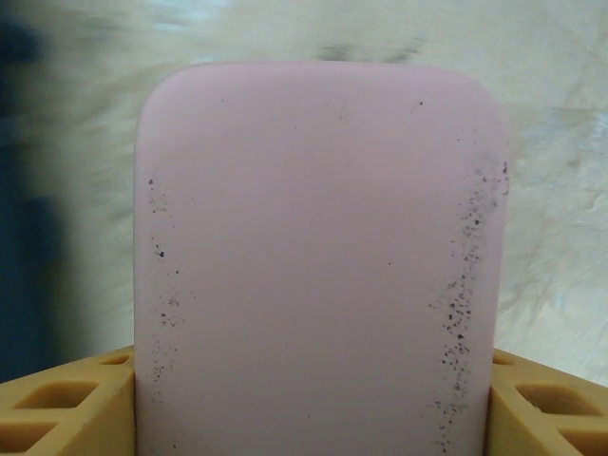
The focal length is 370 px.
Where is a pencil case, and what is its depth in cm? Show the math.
Position in the image: (318, 237)
Edges: (135, 259), (502, 259)
Apparent span = 502 - 135 = 367 px
True span: about 6.3 cm
Depth = focal length * true span / apparent span = 370 * 6.3 / 367 = 6.4 cm
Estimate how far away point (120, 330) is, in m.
0.147
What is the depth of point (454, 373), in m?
0.064
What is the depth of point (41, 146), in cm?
15.0
